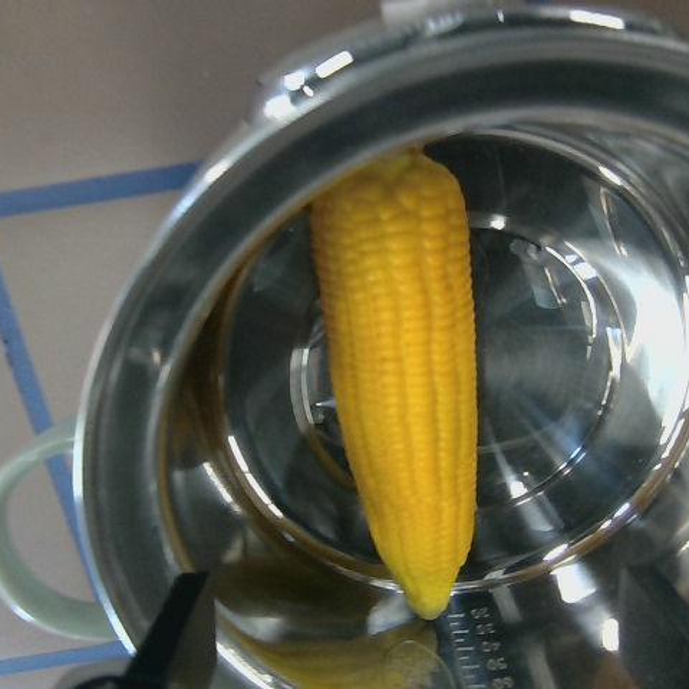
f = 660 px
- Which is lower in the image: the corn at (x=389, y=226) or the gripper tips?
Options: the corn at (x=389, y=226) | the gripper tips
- the gripper tips
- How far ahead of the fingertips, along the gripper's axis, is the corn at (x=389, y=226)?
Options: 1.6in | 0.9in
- 1.6in
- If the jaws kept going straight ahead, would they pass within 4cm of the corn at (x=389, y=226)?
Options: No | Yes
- No
